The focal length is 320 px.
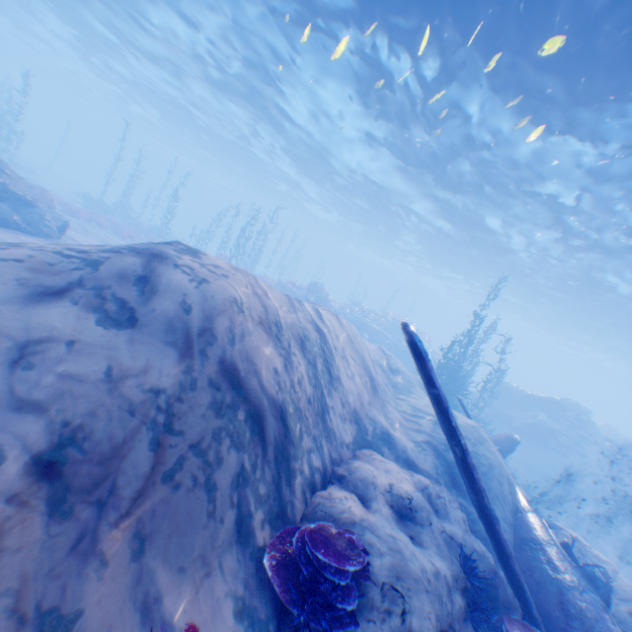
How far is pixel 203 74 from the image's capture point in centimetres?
2180

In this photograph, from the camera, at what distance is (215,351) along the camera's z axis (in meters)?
4.14

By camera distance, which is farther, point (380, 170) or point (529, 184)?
point (380, 170)

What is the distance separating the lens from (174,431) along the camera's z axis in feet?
11.2

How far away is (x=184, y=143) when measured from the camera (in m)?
48.2

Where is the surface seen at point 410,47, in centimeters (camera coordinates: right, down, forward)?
(337, -958, 1130)

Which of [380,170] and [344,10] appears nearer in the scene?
[344,10]

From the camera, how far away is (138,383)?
11.0 ft

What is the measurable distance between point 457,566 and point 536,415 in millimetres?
21654

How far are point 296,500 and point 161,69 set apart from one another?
3202 centimetres

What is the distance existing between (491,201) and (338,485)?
19.2 m

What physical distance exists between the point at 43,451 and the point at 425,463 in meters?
7.64

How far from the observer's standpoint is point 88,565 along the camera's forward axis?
8.28ft

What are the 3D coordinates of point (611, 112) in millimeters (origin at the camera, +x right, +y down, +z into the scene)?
(9206, -6347, 9836)

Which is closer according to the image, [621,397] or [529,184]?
[529,184]

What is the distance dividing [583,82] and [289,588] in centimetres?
1420

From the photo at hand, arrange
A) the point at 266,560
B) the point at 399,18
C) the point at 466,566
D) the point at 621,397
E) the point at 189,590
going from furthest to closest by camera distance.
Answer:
the point at 621,397 > the point at 399,18 > the point at 466,566 > the point at 266,560 > the point at 189,590

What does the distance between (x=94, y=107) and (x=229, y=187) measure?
86.1 feet

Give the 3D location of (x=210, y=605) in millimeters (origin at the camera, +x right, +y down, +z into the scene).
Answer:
(-1043, 2875, 3135)

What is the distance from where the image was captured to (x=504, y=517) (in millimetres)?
7926

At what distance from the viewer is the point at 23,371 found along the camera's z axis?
283 cm

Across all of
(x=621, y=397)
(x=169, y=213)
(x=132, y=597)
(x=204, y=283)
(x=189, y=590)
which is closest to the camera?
(x=132, y=597)

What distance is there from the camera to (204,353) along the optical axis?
400 cm
